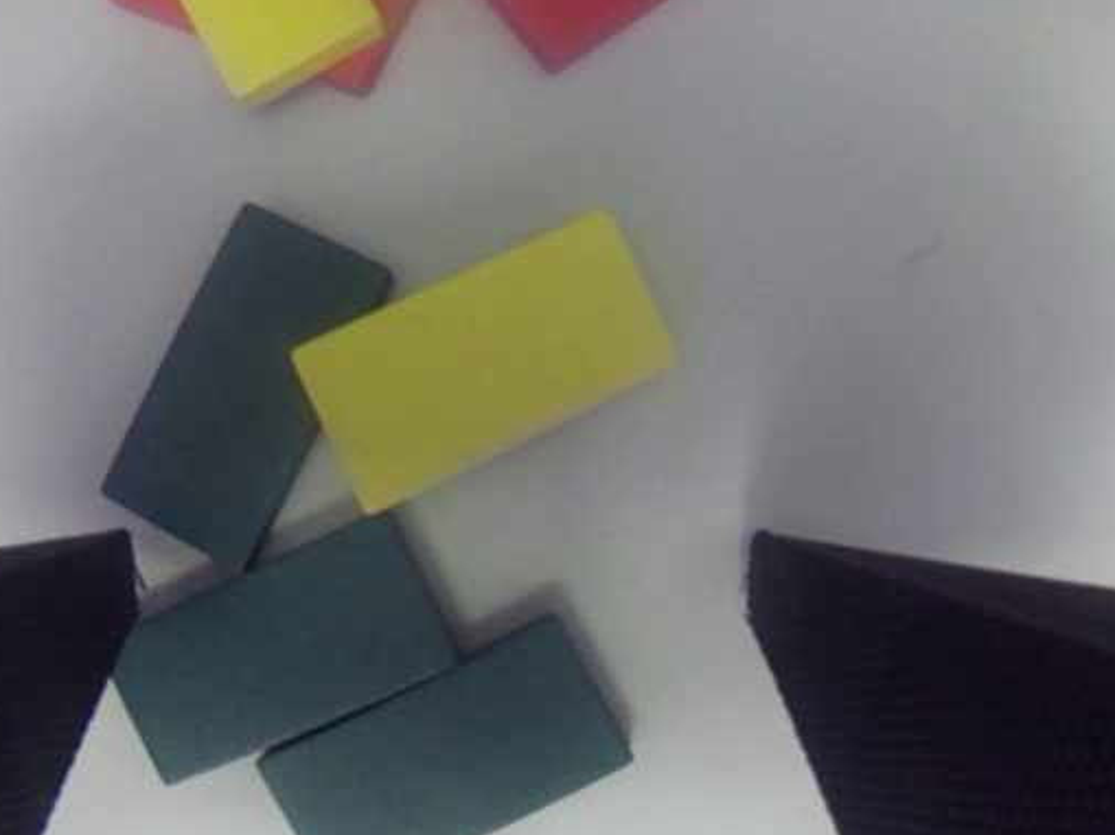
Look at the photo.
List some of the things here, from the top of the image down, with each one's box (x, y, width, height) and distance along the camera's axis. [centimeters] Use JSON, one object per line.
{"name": "dark green block", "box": [101, 204, 291, 366], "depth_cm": 12.1}
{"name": "yellow block", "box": [294, 213, 383, 300], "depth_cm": 11.8}
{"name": "dark green block", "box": [114, 515, 342, 267], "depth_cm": 11.6}

